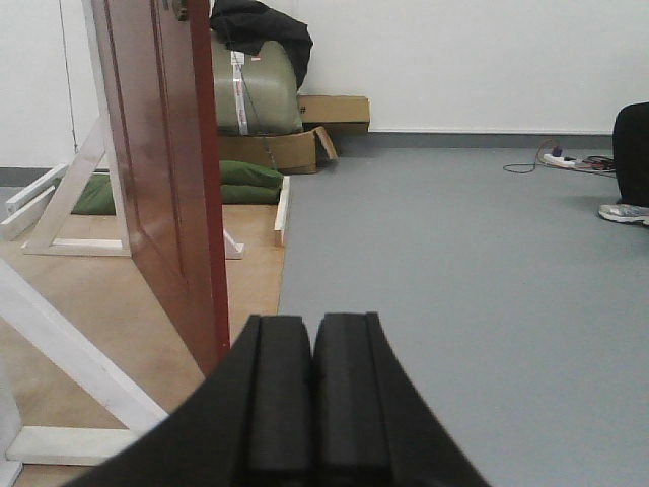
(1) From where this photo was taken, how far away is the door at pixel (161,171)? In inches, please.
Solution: roughly 53.0 in
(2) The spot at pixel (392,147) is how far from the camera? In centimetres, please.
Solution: roughly 350.3 cm
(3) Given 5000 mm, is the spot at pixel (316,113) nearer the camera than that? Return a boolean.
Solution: true
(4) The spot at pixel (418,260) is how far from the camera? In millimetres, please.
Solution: roughly 2050 mm
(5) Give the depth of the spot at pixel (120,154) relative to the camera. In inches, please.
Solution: roughly 69.5 in
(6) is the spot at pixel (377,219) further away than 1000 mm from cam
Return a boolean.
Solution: true
